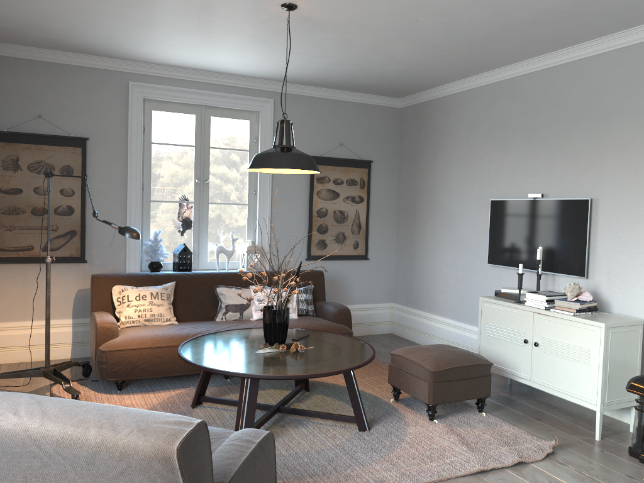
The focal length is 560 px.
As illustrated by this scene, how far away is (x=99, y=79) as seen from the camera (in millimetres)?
5093

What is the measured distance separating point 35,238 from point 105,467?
3915mm

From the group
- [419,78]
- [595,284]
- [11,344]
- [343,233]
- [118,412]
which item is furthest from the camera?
[343,233]

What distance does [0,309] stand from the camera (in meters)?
4.85

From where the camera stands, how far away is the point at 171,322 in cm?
465

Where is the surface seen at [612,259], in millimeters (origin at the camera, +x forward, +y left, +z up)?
(4050, -2112, -156)

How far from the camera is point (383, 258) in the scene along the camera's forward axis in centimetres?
654

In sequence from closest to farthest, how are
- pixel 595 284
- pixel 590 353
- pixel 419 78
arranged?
1. pixel 590 353
2. pixel 595 284
3. pixel 419 78

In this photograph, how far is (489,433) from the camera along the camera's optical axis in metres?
3.57

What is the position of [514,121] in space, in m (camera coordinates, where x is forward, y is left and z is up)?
(4.93, -1.70, 1.03)

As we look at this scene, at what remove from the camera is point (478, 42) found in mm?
4265

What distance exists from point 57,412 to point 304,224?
4.51 m

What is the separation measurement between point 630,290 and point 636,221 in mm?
483

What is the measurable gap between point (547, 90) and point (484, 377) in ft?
7.91

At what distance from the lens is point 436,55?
465 centimetres

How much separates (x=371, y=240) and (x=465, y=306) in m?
1.44

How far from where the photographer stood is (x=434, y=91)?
5.87 m

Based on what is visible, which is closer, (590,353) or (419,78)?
(590,353)

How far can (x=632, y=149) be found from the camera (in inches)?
154

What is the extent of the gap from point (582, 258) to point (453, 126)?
2035 mm

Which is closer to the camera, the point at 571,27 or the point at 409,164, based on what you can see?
the point at 571,27

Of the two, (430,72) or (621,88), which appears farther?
(430,72)

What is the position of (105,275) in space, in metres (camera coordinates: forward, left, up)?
(4.69, 1.82, -0.31)
